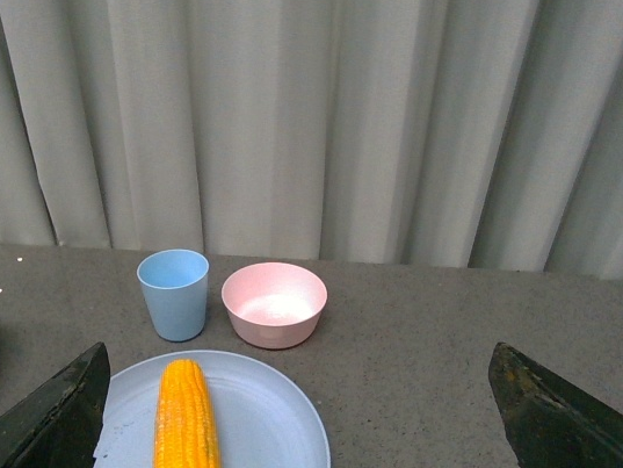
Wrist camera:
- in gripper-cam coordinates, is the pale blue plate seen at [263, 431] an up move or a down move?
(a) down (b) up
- (a) down
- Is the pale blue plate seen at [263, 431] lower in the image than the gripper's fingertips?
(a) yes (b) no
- (a) yes
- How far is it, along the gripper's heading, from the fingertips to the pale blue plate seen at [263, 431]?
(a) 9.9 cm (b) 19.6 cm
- (b) 19.6 cm
